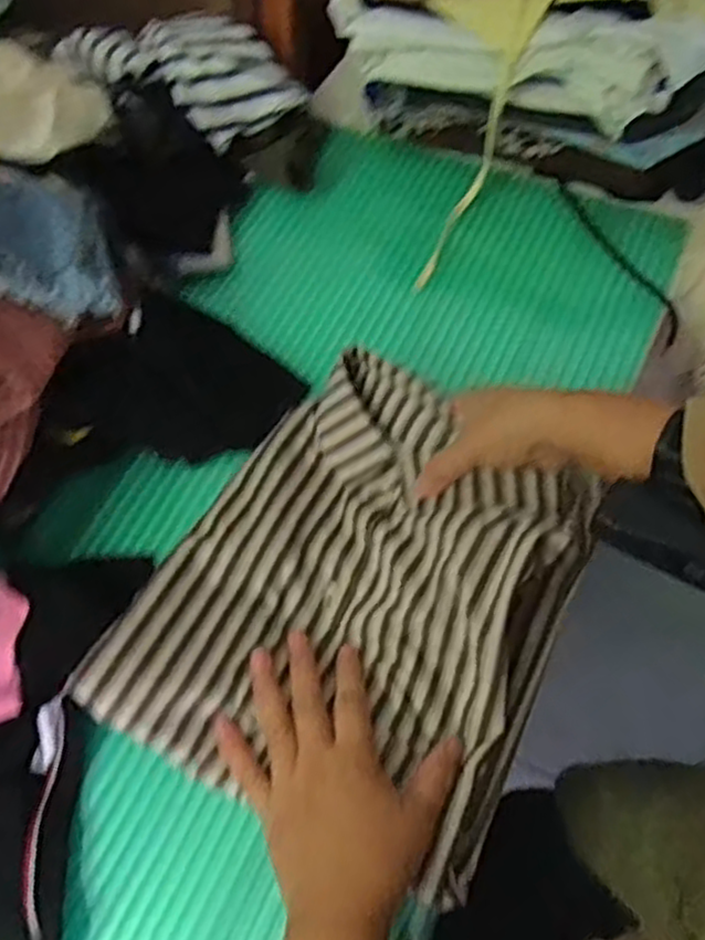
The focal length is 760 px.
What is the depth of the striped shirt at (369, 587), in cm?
49.7
